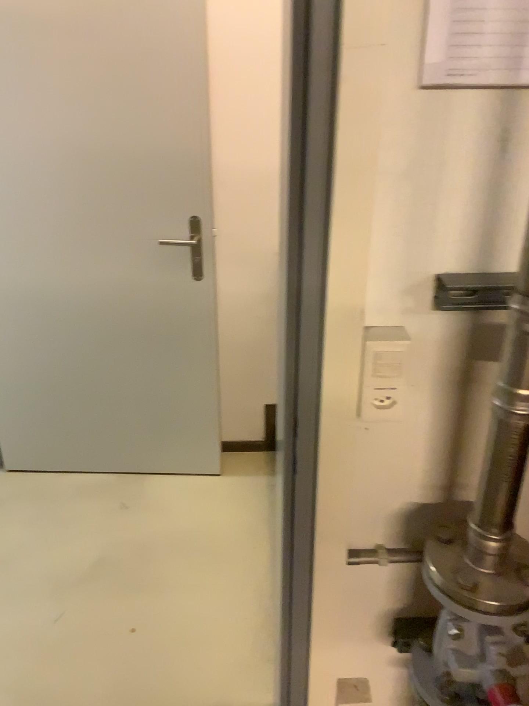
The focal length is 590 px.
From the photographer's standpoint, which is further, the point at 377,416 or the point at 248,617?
the point at 248,617

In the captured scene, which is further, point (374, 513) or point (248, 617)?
point (248, 617)

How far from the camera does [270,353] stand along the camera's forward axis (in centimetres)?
244

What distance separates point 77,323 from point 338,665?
1533 mm

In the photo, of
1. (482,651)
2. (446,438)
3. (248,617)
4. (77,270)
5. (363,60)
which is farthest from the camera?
(77,270)

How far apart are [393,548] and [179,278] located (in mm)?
1331

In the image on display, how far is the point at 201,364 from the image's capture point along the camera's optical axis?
7.45ft

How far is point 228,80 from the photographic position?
1998mm

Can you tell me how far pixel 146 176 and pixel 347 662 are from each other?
1.55m

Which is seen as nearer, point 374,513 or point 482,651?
point 482,651

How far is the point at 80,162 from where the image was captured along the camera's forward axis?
1962 millimetres

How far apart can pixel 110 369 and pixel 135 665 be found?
105 centimetres

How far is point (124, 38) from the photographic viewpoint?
1.80 m

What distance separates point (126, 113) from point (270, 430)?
1385 mm

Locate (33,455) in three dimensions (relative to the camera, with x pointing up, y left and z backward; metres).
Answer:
(-0.46, 0.97, -2.47)

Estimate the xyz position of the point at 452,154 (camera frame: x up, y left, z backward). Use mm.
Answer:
(255, -253, -787)

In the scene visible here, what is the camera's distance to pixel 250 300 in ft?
7.68

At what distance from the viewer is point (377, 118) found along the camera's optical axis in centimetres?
73

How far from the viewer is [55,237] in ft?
6.81

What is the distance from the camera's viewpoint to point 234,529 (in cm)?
217

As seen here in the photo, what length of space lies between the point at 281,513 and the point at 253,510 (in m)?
1.24

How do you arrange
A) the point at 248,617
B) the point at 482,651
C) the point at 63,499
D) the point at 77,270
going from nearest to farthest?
the point at 482,651 < the point at 248,617 < the point at 77,270 < the point at 63,499

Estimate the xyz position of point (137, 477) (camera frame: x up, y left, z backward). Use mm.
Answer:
(-550, 525, -2455)
